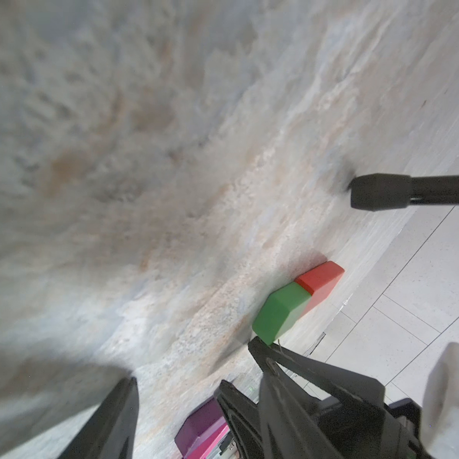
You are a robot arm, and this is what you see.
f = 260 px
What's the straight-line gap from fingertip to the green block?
~7.5 centimeters

